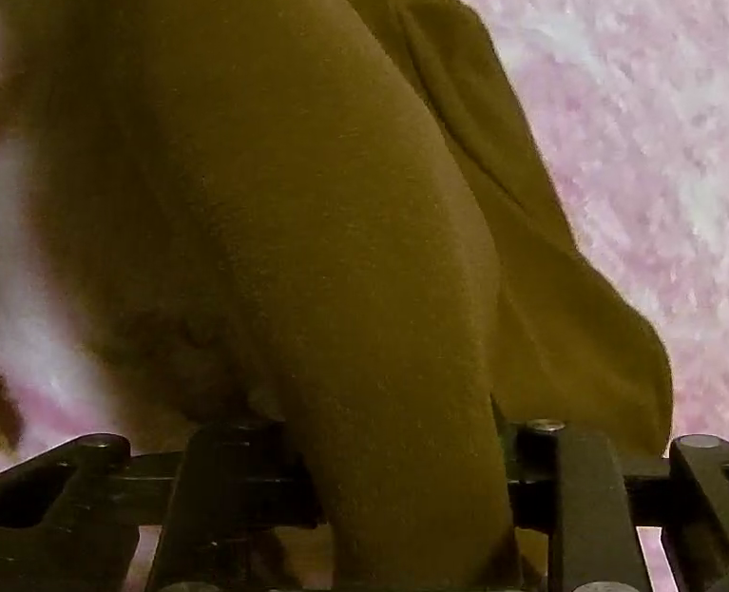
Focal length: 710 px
- Let me know the depth of the spot at pixel x=85, y=188.
[A] 0.096 metres
[B] 0.048 metres
[C] 0.024 metres
[D] 0.190 metres
- [D] 0.190 metres
- Guess how far the spot at pixel x=361, y=391 is from the lens.
[A] 0.093 metres
[B] 0.361 metres
[C] 0.710 metres
[D] 0.183 metres
- [A] 0.093 metres
- Is the spot at pixel x=672, y=132 further back in the scene than the spot at pixel x=303, y=374?
[A] Yes
[B] No
- [A] Yes
- how far the spot at pixel x=695, y=480 from the spot at pixel x=354, y=381
[A] 0.098 metres
[B] 0.045 metres
- [B] 0.045 metres
